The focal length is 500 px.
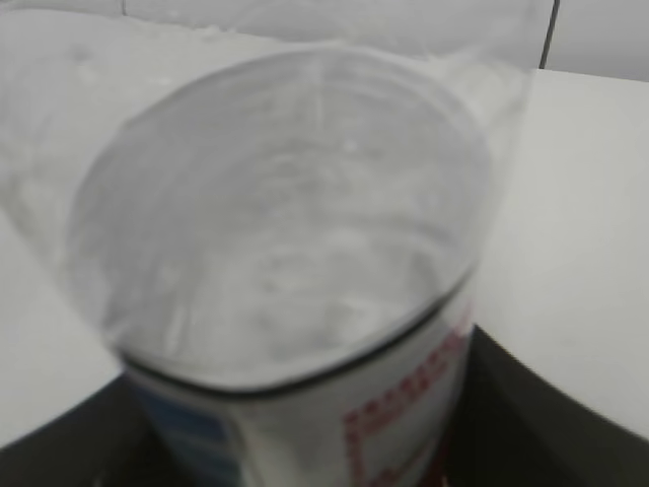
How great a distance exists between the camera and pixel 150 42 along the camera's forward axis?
45.7cm

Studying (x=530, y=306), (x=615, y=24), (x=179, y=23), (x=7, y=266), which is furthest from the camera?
(x=179, y=23)

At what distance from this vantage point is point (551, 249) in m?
0.228

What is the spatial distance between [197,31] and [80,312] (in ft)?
1.090

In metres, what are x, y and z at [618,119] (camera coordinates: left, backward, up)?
(-0.179, -0.309, 0.065)

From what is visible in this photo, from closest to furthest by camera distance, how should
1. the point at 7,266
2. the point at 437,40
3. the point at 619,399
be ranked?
the point at 619,399 → the point at 7,266 → the point at 437,40

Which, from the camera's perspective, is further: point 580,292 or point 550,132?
point 550,132

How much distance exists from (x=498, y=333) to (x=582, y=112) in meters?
0.192

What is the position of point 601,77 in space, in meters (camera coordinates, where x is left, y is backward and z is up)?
(-0.193, -0.353, 0.104)

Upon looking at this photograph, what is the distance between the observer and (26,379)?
19.0cm

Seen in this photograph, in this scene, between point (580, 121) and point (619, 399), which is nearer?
point (619, 399)

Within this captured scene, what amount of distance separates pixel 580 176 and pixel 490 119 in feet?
0.239

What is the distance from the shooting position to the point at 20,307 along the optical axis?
8.60 inches

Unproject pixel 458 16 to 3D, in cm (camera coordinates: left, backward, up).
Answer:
(-10.3, -39.0, 16.2)

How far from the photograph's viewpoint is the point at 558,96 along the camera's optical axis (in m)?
0.334

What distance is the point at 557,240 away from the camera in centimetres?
23.2

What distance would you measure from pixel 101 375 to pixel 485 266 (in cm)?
16.4

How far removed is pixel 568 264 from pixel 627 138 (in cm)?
12.1

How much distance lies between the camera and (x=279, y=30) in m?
0.461

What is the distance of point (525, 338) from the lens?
0.192 metres

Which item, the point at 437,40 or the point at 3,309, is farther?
the point at 437,40

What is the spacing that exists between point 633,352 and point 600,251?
54 mm

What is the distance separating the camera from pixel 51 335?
20.6 cm
